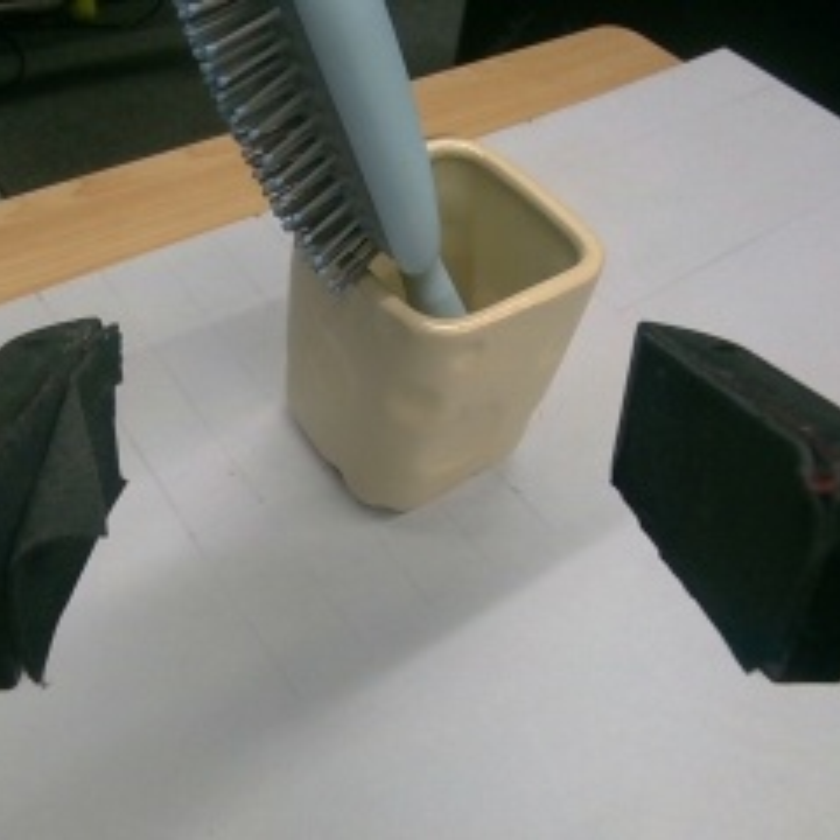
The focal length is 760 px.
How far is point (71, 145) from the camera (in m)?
1.564
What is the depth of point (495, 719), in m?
0.257
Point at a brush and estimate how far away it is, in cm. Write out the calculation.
Location: (299, 57)
Endpoints: (258, 177), (418, 124)
Apparent size = sqrt((418 - 258)^2 + (177 - 124)^2) = 169 px
Real size: about 3.8 cm
Depth = focal length * real size / apparent size = 760 * 3.8 / 169 = 17.1 cm
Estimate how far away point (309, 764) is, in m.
0.243
